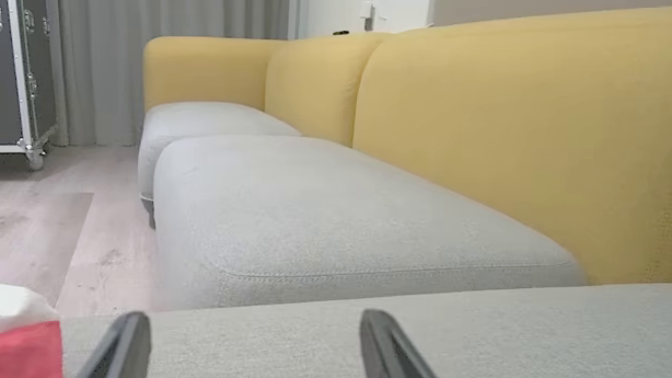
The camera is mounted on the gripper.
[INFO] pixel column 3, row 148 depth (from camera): 88.6 inches.
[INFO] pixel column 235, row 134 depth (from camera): 62.8 inches.
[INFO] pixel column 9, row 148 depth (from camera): 89.0 inches.
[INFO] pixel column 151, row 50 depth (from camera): 106.6 inches.
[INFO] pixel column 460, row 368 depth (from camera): 14.2 inches.
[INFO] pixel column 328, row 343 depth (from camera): 15.1 inches.
